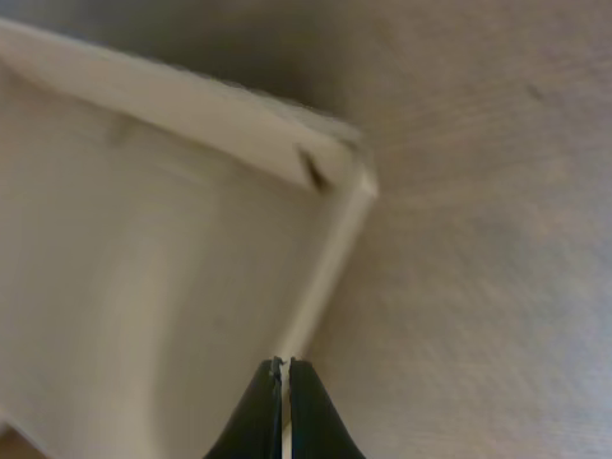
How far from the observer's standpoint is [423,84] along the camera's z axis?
6.07 inches

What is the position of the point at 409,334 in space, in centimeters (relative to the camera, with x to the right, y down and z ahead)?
(4.5, 4.6, 18.1)

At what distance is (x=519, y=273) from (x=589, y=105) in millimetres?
61

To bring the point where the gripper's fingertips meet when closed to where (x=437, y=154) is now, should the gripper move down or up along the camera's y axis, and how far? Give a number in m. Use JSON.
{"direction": "up", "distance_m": 0.063}

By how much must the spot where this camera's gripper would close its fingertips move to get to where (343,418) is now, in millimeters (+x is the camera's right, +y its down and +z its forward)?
(23, 61, 113)

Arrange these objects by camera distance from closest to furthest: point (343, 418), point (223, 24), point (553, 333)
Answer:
point (553, 333) → point (223, 24) → point (343, 418)

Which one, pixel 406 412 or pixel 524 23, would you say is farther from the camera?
pixel 406 412

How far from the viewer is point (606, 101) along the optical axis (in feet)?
0.43

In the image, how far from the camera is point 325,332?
19.9 centimetres

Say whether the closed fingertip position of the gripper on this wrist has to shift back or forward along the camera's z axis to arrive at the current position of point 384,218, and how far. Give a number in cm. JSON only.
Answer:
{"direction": "forward", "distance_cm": 7.9}

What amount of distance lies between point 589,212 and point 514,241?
25 millimetres

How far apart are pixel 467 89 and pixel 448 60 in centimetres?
1.3

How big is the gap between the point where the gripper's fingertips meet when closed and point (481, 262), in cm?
10.0

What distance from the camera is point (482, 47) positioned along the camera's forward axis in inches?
5.63

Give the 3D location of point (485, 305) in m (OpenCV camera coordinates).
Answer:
(0.070, 0.030, 0.164)

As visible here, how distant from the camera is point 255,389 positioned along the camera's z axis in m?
0.08

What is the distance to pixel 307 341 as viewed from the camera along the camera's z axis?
205mm

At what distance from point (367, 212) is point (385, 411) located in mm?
96

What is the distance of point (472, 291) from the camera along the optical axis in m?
0.17

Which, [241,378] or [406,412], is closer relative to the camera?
[241,378]

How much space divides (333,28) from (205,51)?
0.211ft

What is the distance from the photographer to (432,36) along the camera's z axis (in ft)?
0.49

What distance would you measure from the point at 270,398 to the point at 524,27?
0.455 ft

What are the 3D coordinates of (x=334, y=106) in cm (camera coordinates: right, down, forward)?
(1.2, -5.1, 17.1)

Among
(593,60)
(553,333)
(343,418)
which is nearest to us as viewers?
(593,60)

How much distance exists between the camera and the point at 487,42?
0.14 m
